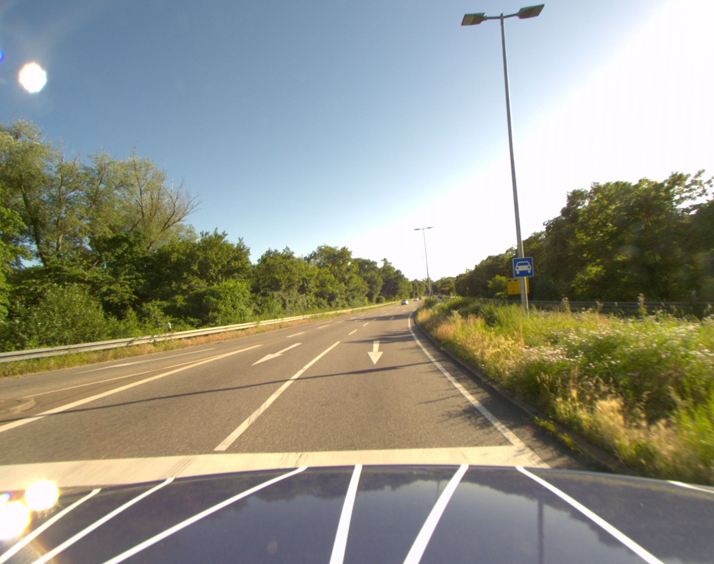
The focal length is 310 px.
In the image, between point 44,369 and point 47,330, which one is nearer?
point 44,369

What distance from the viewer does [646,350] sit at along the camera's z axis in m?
5.17

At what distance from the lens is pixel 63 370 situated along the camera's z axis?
1066 cm

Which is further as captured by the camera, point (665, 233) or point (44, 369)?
point (665, 233)

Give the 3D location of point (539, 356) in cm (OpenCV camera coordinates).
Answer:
(357, 146, 602)

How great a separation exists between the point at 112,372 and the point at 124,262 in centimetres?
2534

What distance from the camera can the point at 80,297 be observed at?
17497 millimetres

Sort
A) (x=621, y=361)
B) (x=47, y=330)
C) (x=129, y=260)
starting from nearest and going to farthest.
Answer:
(x=621, y=361) → (x=47, y=330) → (x=129, y=260)

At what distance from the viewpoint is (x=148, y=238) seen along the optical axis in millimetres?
29112

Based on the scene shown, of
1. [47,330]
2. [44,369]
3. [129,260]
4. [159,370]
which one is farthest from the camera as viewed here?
[129,260]

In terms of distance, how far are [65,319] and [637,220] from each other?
113ft

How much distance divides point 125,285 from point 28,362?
1702cm

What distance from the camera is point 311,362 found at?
29.5 feet

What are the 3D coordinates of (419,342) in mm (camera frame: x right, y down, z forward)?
(2537, 2495, 12619)

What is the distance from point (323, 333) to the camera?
18.2 m

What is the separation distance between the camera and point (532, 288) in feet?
138

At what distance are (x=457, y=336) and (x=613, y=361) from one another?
4524mm

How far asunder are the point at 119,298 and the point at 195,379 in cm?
2203

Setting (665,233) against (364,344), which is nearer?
(364,344)

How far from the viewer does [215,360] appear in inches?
405

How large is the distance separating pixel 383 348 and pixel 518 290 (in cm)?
3755

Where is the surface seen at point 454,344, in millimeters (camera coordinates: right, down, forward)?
(2960, 1913, 9335)

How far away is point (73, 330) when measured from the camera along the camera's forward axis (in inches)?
672
